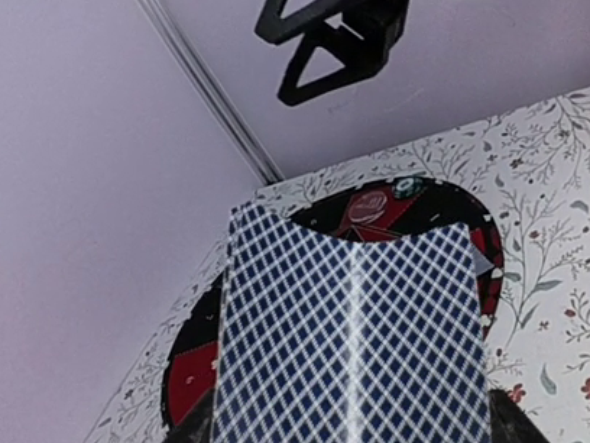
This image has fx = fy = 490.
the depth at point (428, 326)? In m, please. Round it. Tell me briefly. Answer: Roughly 0.10 metres.
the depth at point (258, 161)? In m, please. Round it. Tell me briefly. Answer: Roughly 1.03 metres.
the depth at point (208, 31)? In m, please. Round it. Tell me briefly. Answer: Roughly 0.88 metres.
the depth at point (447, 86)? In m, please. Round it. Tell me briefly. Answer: Roughly 0.77 metres.
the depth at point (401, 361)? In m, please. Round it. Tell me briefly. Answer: Roughly 0.09 metres.
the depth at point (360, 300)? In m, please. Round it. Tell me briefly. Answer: Roughly 0.11 metres.
